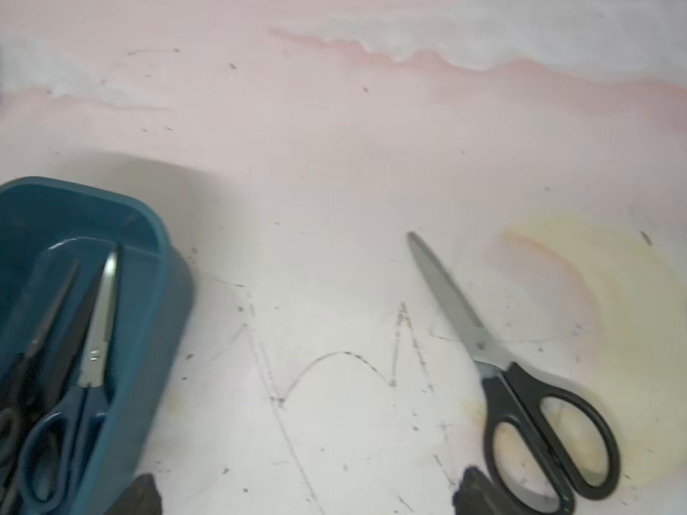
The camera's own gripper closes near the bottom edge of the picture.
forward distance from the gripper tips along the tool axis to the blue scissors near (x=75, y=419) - 14 centimeters
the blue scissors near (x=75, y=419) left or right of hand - Left
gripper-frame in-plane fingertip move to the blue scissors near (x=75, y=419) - Left 15 centimeters; down 13 centimeters
